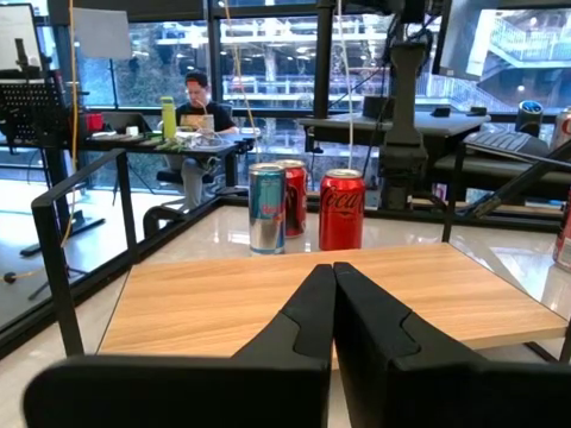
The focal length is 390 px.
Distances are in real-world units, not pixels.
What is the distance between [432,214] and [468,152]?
0.42 meters

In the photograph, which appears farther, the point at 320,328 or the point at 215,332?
the point at 215,332

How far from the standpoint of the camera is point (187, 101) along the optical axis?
3.47 m

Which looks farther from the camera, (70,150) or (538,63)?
(538,63)

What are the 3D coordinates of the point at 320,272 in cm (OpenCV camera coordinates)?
(0.9, 1.5, 10.0)

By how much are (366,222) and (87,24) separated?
10.326 feet

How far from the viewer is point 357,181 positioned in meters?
0.54

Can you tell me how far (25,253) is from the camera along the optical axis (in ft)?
8.31

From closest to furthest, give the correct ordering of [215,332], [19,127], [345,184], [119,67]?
[215,332] < [345,184] < [19,127] < [119,67]

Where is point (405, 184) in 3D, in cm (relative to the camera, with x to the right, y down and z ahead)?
(22.4, -5.4, 72.3)

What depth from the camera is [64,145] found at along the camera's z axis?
215.4cm

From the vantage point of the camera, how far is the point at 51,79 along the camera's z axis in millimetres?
2072

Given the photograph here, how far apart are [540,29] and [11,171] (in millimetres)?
4779

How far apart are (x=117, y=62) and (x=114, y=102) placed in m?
0.36

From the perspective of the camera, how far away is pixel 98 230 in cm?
301.5

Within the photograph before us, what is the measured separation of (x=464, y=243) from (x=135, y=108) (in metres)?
3.55

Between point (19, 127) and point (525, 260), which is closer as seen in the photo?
point (525, 260)

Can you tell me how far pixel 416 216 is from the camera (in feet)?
2.37

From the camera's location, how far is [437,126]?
3.453 ft

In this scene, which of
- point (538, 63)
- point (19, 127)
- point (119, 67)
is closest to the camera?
point (19, 127)

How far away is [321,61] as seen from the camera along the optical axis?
3.732 feet

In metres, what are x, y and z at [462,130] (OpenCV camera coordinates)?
(0.490, -0.232, 1.065)

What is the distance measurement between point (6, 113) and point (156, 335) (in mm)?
2403
